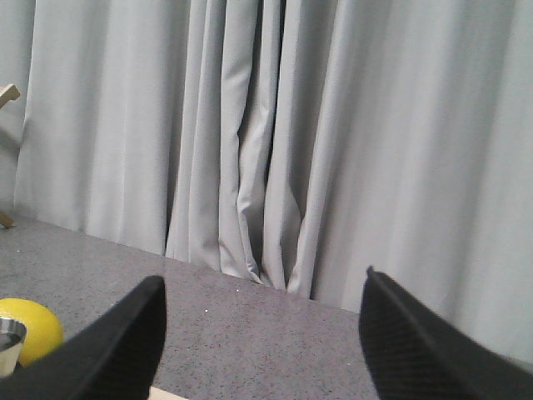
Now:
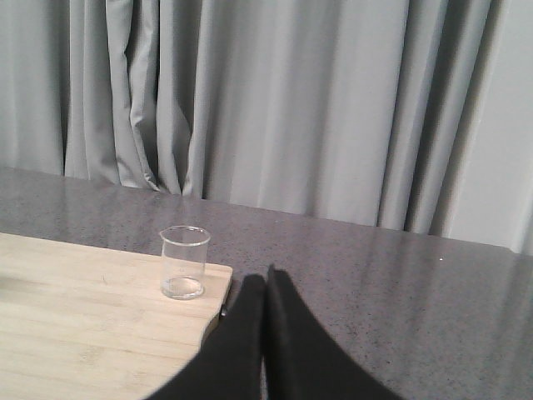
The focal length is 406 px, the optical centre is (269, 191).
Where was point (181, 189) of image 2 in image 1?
[287, 285]
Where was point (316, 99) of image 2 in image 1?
[464, 193]
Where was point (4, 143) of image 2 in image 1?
[111, 217]
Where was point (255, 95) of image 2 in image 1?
[382, 182]
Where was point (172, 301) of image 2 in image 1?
out of view
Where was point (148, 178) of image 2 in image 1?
[251, 269]
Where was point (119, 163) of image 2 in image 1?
[221, 248]
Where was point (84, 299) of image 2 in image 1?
out of view
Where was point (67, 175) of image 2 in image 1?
[168, 256]
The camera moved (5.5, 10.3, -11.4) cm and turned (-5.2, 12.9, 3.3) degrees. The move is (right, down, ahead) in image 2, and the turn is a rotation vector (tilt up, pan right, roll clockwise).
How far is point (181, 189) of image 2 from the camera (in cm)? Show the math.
Same point in image 1: (287, 285)
Lens distortion: small
With the camera's turn undone = (287, 285) rotated by (5.2, -12.9, -3.3) degrees = (200, 249)
Disparity in y = 249 - 189 = 60 px
Pixels from centre = 249 - 191 = 58 px
Depth = (focal length * move down - pixels from centre * move ahead) / disparity = (406 * 10.3 - 58 * (-11.4)) / 60 = (4181.8 - (-661.2)) / 60 = 4843 / 60 = 80.7 cm
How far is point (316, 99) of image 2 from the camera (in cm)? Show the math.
Same point in image 1: (464, 193)
Lens distortion: small
With the camera's turn undone = (464, 193) rotated by (5.2, -12.9, -3.3) degrees = (360, 149)
Disparity in y = 149 - 99 = 50 px
Pixels from centre = 149 - 191 = -42 px
Depth = (focal length * move down - pixels from centre * move ahead) / disparity = (406 * 10.3 - (-42) * (-11.4)) / 50 = (4181.8 - 478.8) / 50 = 3703 / 50 = 74.1 cm
